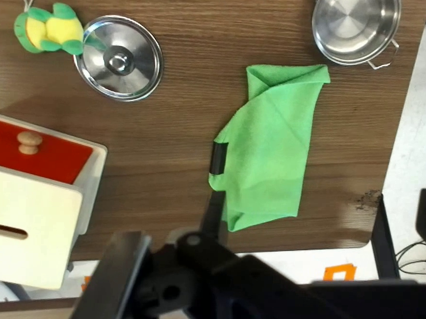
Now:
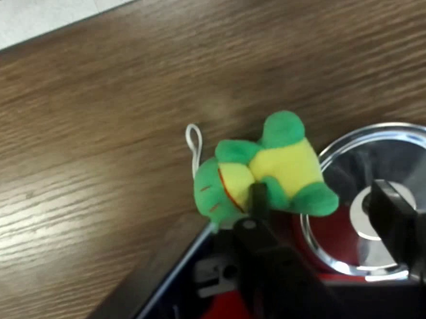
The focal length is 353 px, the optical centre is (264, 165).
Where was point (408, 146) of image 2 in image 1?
[133, 31]
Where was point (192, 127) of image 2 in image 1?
out of view
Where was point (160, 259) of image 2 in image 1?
on the gripper
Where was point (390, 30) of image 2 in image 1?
out of view
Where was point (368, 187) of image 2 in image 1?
[114, 47]
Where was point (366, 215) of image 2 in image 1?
[112, 62]
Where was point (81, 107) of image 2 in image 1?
out of view
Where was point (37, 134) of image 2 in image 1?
out of view
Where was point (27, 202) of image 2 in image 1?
out of view
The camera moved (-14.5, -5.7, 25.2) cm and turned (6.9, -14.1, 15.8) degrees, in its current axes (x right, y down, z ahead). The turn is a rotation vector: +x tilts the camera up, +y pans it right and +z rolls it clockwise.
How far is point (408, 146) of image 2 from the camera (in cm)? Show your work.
Same point in image 1: (133, 31)
Lens distortion: small
With the camera's turn undone = (133, 31) rotated by (-6.9, 14.1, -15.8) degrees = (204, 109)
Parallax in x = 204 - 408 = -204 px
Pixels from centre = 204 - 264 = -60 px
Depth = (focal length · move right - pixels from centre · move ahead) / parallax = (353 · (-14.5) - (-60) · 25.2) / (-204) = (-5118.5 - (-1512)) / (-204) = -3606.5 / (-204) = 17.7 cm
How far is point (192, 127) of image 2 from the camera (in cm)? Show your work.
Same point in image 1: out of view, so can't triangulate
Estimated depth ≈ 17.8 cm
